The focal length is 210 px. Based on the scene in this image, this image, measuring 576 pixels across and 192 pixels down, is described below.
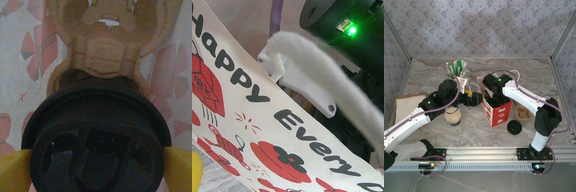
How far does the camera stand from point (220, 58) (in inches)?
5.13

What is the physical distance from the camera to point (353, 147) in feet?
0.586

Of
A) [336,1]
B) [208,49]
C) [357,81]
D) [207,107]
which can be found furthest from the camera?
[207,107]

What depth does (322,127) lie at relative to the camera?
13.1 cm

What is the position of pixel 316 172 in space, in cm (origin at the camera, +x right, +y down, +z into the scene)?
(2.4, 6.3, 17.8)

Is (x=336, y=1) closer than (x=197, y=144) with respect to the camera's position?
Yes

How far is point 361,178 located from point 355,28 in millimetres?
113

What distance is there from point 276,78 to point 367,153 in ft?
0.377

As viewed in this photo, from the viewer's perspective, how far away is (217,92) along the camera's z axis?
159 millimetres

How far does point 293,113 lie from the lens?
0.131 metres

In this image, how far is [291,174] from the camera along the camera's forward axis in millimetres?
198

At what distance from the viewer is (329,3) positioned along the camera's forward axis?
3.59 inches

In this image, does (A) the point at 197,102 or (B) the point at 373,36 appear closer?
(B) the point at 373,36

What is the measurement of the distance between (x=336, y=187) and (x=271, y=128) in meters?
0.082

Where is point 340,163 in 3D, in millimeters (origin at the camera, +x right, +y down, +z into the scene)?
(38, 49, 154)

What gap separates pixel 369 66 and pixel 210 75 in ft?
0.338

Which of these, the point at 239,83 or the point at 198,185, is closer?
the point at 198,185

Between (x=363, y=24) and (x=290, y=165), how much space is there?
13.5 centimetres

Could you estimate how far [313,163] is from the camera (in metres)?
0.168

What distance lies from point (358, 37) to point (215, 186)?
29.9cm

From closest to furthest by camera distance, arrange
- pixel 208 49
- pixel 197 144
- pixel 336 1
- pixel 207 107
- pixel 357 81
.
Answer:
pixel 336 1 → pixel 208 49 → pixel 357 81 → pixel 207 107 → pixel 197 144

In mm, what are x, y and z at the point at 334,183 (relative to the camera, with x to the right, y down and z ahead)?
(39, 74, 180)

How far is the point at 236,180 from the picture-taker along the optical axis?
1.090ft
